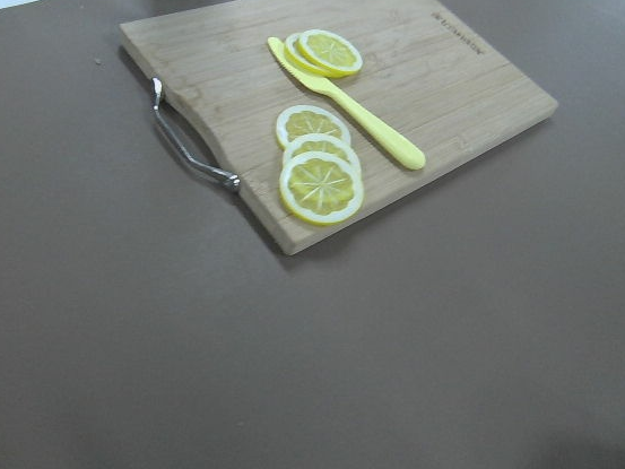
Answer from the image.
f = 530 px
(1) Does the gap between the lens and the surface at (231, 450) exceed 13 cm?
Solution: yes
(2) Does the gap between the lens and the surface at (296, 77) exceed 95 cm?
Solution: no
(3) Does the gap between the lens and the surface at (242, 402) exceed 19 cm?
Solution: yes
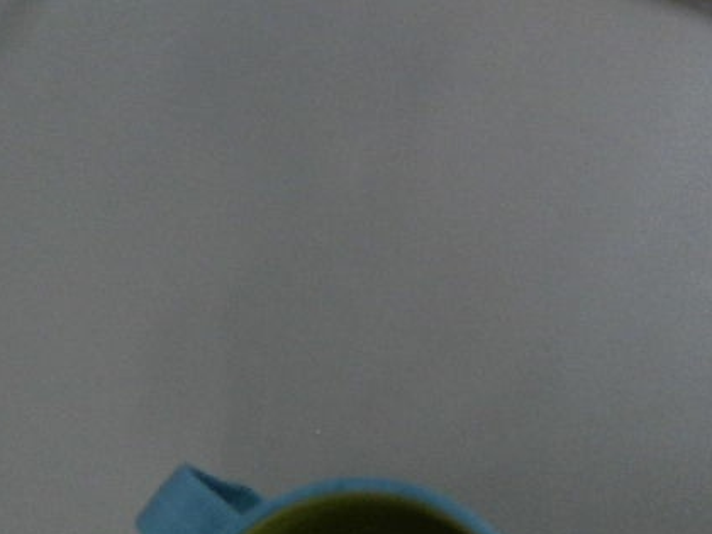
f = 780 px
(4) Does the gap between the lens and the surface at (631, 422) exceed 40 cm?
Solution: no
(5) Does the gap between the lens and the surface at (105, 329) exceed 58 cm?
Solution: no
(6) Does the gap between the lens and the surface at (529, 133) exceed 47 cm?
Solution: no
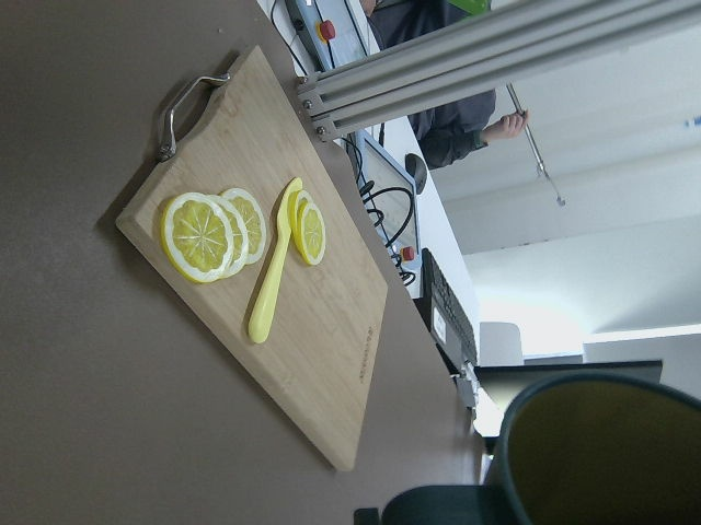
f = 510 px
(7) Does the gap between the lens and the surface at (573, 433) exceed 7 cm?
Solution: yes
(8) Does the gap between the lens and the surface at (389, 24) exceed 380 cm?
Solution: no
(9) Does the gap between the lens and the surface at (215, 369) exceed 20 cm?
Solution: yes
